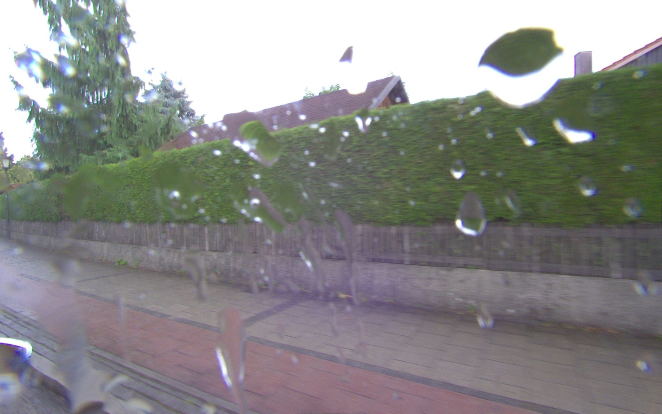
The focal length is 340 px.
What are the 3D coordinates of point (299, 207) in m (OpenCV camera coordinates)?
(-0.53, -0.09, 5.59)

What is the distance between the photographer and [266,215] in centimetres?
596

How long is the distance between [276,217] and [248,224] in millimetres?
739

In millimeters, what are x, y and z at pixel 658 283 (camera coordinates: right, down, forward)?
(3234, 664, 3348)

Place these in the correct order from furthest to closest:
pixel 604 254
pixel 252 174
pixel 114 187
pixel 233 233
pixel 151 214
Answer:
pixel 114 187, pixel 151 214, pixel 233 233, pixel 252 174, pixel 604 254

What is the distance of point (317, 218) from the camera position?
5.43 meters

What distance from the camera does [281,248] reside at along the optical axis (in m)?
5.89

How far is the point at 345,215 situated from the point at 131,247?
630 cm

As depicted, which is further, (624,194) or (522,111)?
(522,111)

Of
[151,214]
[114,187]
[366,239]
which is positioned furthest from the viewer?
[114,187]

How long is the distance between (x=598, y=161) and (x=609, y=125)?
0.35m

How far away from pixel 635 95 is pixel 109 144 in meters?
14.8

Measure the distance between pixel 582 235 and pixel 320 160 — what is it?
11.5ft

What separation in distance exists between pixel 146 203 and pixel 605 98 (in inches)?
335

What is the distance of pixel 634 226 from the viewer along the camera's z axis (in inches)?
137

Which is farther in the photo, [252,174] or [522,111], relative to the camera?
[252,174]

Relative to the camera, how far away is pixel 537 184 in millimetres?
3779

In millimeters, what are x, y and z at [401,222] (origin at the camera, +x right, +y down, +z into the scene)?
(971, 124, 4669)

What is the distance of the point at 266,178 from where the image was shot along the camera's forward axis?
5905mm

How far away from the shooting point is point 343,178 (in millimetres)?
5128

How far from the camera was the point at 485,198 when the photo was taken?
406 cm

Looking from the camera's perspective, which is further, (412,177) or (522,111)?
(412,177)

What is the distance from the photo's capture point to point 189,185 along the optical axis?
7.07 m
